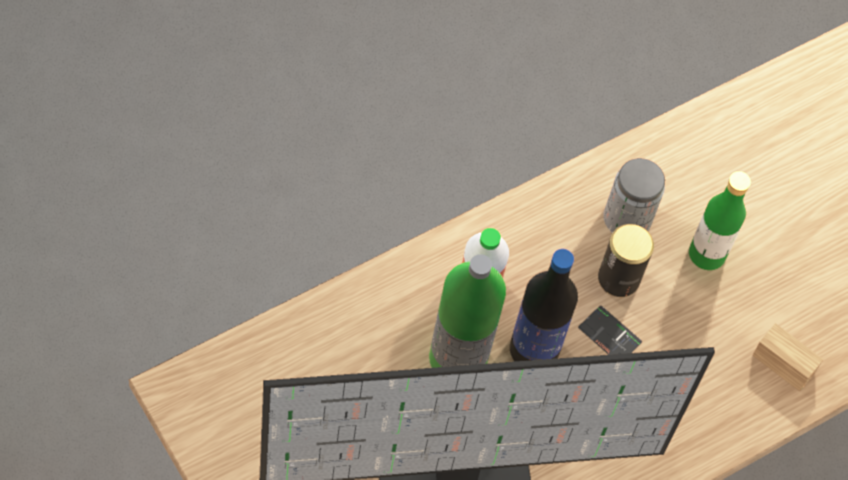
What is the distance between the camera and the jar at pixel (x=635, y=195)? It's about 314 cm away.
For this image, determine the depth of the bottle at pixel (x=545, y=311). Looks like 296 cm.
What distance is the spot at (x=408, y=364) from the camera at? Close to 312 cm.
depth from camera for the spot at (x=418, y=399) That's 269 cm.
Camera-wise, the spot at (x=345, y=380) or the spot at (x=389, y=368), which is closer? The spot at (x=345, y=380), I think.
